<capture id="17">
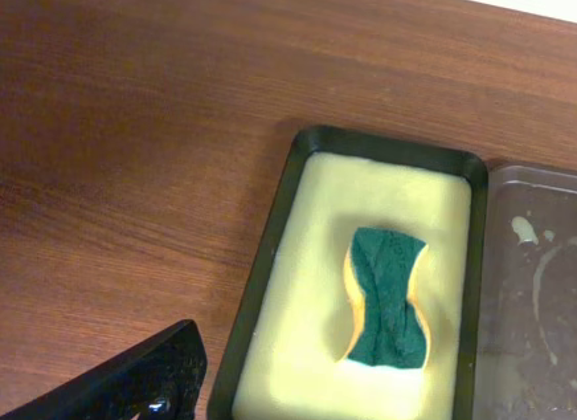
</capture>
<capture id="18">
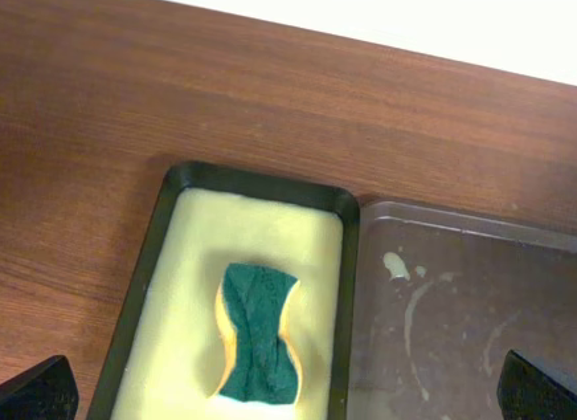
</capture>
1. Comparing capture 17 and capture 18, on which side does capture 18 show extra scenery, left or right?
Right
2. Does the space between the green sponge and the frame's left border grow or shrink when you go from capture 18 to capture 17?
Grow
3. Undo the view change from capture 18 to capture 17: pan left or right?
Right
